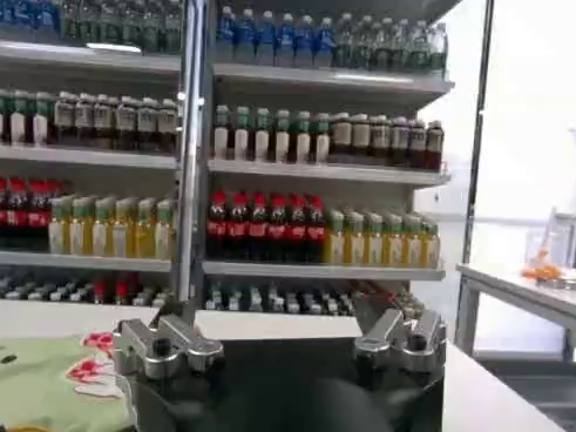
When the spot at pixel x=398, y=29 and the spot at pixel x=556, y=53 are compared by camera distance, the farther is the spot at pixel x=556, y=53.
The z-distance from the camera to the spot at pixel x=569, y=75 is 2.15 metres.
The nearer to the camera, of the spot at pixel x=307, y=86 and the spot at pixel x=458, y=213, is the spot at pixel x=307, y=86.
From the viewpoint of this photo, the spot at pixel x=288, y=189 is 1.68 metres away.
